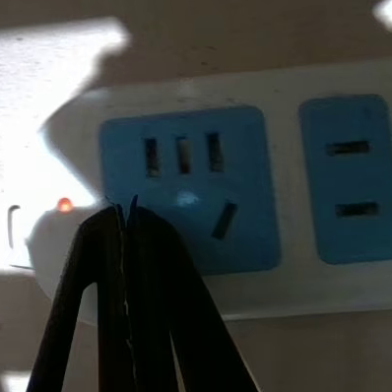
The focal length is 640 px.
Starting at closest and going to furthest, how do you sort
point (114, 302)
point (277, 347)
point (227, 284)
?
1. point (114, 302)
2. point (227, 284)
3. point (277, 347)

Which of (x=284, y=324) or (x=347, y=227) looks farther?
(x=284, y=324)

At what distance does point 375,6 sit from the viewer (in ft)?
0.592

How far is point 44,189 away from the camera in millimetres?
132

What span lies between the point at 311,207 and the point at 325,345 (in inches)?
1.58

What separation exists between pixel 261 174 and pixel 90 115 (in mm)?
38

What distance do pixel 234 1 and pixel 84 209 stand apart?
0.252ft

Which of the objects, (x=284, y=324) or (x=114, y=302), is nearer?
(x=114, y=302)

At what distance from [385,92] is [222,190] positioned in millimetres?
39

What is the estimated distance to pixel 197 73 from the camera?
17.2cm

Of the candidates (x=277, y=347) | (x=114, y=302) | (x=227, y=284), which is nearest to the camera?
(x=114, y=302)

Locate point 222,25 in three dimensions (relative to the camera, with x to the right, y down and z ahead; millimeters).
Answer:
(6, -44, 176)

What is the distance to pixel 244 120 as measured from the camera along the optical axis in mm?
142

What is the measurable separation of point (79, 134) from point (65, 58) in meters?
0.043

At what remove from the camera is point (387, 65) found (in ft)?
0.483

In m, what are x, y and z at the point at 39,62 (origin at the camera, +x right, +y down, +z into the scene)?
(-0.042, -0.035, 0.169)

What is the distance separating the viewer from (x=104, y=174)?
0.135 metres

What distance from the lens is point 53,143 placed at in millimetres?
135

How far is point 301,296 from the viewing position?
0.139 metres

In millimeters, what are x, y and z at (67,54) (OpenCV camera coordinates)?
(-35, -37, 170)

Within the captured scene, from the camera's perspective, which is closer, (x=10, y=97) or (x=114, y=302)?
(x=114, y=302)

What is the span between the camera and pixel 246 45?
17.5 centimetres
